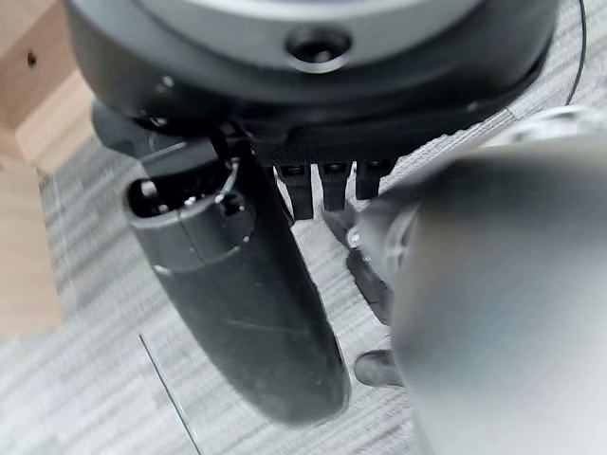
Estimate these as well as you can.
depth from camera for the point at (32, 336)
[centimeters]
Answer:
74.1 centimeters
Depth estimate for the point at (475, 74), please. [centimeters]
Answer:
5.1 centimeters
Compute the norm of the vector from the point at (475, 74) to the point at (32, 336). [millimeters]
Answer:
1042 millimeters
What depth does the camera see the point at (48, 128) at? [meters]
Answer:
0.685 meters
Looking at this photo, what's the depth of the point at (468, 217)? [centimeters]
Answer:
8.2 centimeters
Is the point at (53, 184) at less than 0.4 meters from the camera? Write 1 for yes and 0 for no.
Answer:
0
